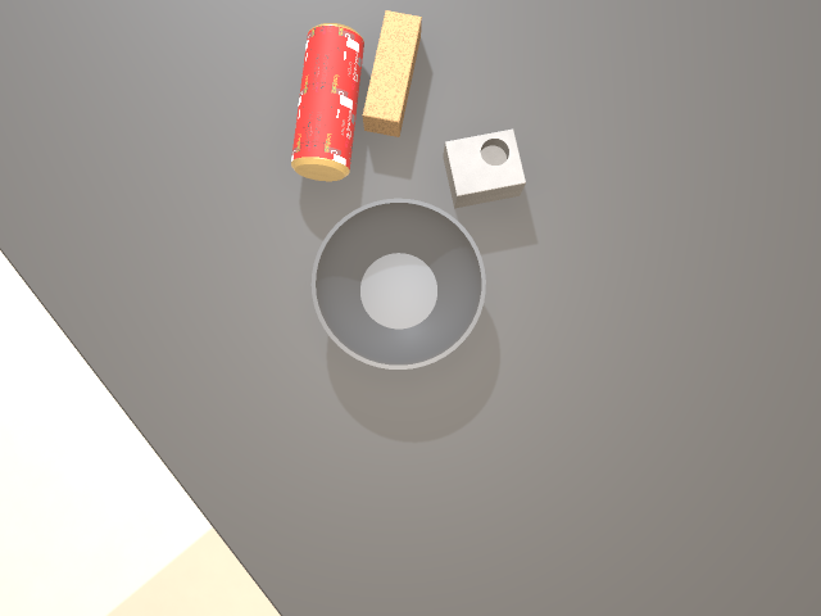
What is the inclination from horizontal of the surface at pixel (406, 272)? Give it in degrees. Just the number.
0

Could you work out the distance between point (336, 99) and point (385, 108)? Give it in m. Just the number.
0.045

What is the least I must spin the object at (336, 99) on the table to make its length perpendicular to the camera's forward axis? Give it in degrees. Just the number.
84

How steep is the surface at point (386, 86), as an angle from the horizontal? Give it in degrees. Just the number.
0

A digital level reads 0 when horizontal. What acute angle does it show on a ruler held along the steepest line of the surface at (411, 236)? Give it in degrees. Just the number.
39

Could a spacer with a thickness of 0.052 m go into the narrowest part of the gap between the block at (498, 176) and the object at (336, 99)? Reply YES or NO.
YES.

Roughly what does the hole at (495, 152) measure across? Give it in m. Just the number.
0.026

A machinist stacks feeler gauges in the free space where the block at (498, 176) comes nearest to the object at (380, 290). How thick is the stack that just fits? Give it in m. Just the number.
0.020

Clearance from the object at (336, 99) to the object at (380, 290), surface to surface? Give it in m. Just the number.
0.040

